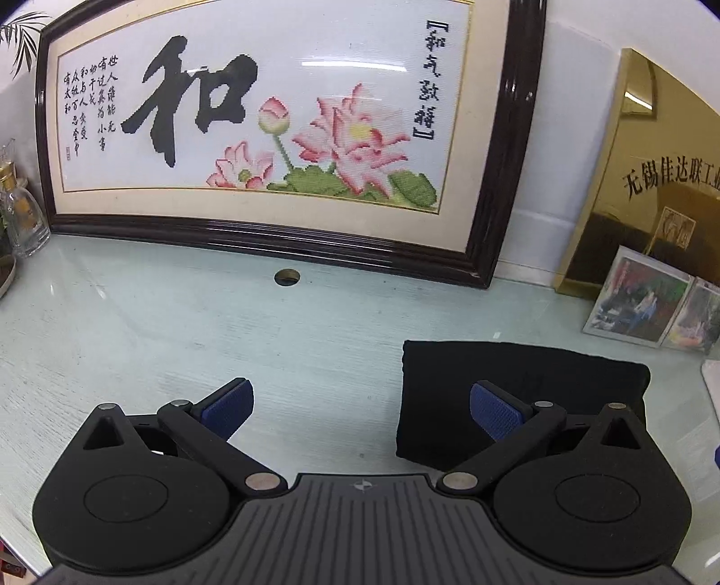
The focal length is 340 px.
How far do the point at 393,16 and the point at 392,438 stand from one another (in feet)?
1.570

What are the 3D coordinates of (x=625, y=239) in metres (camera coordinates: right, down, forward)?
(0.420, -0.103, 0.405)

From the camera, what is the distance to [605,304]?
1.310 feet

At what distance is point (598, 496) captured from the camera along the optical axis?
1.83 inches

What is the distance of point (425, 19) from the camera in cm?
28.7

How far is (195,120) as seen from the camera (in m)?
0.385

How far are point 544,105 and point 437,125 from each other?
0.166 meters

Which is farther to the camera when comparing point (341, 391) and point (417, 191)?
point (417, 191)

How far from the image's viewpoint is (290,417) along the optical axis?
323 mm

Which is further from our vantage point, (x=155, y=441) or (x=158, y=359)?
(x=158, y=359)

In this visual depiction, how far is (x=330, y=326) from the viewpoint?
16.20 inches

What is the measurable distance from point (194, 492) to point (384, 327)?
368 millimetres

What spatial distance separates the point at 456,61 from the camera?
0.314m

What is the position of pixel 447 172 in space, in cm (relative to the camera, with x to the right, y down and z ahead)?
(11.0, -16.8, 39.5)

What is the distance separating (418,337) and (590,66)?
1.495 ft

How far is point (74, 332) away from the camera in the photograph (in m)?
0.357

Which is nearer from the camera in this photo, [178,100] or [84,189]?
[178,100]
